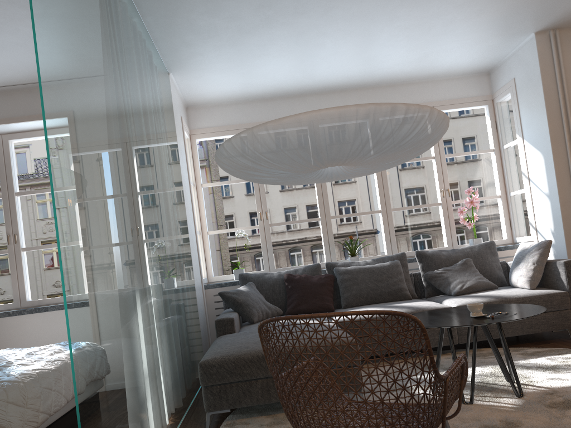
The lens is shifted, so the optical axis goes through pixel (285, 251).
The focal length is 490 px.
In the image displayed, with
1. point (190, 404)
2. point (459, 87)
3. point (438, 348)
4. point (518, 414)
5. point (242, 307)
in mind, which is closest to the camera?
point (518, 414)

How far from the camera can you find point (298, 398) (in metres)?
1.84

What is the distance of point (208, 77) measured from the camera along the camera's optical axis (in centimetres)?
474

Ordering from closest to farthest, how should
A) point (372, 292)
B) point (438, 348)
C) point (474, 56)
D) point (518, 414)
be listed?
point (518, 414)
point (438, 348)
point (372, 292)
point (474, 56)

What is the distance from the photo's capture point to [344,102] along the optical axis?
18.2ft

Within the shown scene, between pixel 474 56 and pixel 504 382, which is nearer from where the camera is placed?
pixel 504 382

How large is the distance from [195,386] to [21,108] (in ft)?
9.69

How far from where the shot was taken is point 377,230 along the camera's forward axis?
57.7 metres

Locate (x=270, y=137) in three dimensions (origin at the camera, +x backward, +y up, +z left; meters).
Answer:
(-2.56, 0.59, 0.08)

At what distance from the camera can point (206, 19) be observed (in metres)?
3.66

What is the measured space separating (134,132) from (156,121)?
0.77 meters

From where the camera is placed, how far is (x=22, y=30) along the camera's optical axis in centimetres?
349

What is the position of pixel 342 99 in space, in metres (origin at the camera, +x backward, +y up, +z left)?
(-5.54, 1.71, -0.64)

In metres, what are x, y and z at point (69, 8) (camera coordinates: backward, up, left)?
(-2.01, 0.99, 0.88)

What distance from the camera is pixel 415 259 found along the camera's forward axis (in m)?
5.19

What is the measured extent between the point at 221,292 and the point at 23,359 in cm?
178

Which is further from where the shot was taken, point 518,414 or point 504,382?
point 504,382

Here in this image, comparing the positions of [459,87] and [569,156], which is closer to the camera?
[569,156]

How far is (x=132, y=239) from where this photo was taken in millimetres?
2514

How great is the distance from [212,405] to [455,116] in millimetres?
55021

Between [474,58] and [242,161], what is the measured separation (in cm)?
353

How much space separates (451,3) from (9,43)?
339 centimetres

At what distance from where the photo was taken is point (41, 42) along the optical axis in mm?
1671
